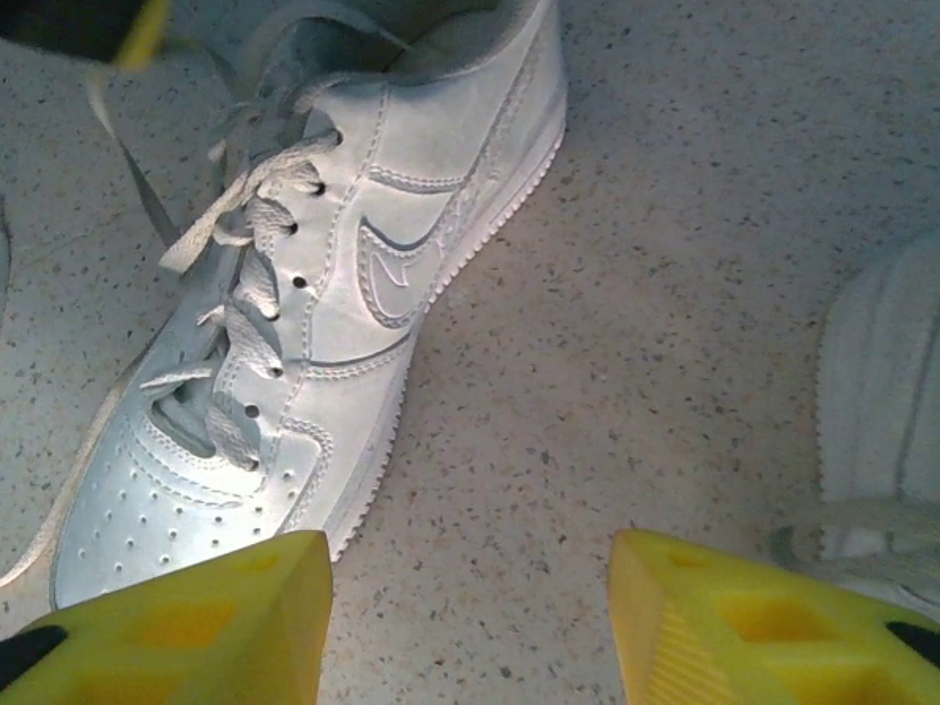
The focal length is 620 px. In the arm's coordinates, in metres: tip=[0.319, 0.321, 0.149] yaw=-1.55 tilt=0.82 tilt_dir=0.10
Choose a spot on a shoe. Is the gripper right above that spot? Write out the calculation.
Shoe: at (417, 122)
Spot straight below the gripper: (501, 561)
Offset right in the picture ≈ -0.015 m
Offset up in the picture ≈ 0.111 m
Picture right, in the arm's axes = (cos(yaw), sin(yaw)) = (cos(-1.55), sin(-1.55)) = (0.021, -1.000)
Picture up, in the arm's axes = (-sin(yaw), cos(yaw)) = (1.000, 0.021)
Move = offset right * picture right + offset up * picture up = -0.015 * (0.021, -1.000) + 0.111 * (1.000, 0.021) = (0.111, 0.017) m
Target = tip + move = (0.319, 0.321) + (0.111, 0.017) = (0.430, 0.338) m
Distance to move = sqrt(0.111^2 + 0.017^2) = 0.112 m
Lined up (within 0.02 m)? 0.112 >= 0.02, so no
